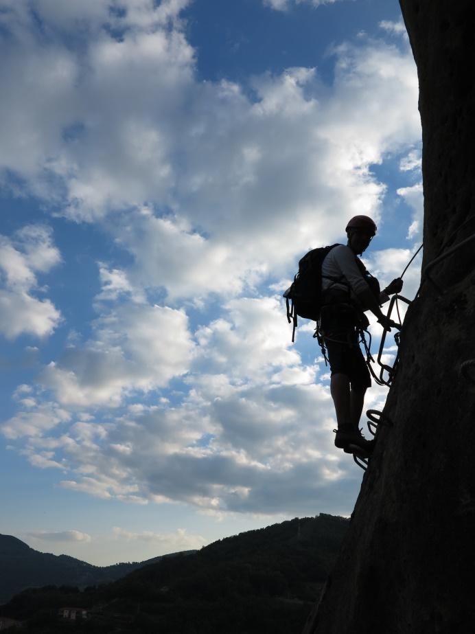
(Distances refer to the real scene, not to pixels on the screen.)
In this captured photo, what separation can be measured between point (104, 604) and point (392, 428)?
7403 centimetres

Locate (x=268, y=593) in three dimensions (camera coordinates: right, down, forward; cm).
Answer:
(398, 3522, 6512)

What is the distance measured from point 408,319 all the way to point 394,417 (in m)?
0.67

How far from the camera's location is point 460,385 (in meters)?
2.59

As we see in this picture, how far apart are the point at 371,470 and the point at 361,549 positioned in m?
0.52

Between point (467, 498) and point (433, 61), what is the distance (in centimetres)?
286

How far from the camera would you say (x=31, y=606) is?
2781 inches

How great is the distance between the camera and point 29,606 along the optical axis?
234 feet

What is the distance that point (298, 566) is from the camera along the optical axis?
73062mm

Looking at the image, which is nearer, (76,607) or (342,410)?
(342,410)

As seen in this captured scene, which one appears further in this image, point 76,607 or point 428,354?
point 76,607

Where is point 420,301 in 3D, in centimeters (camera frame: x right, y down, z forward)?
(120, -10, 335)

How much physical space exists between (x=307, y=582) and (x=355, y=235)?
2953 inches

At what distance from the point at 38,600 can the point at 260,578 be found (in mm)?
32494

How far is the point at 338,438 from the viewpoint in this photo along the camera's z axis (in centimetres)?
384

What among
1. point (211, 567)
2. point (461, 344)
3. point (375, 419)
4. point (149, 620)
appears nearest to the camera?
point (461, 344)

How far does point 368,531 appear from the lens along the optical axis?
9.92 feet

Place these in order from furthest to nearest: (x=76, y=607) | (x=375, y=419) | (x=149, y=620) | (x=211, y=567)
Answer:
(x=211, y=567), (x=76, y=607), (x=149, y=620), (x=375, y=419)

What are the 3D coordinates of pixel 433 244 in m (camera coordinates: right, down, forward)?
(1.30, -0.48, 3.40)

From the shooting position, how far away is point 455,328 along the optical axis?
110 inches

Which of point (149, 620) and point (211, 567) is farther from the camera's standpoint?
point (211, 567)

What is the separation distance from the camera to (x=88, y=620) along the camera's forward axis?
53.7 metres

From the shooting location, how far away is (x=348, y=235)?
4574 millimetres
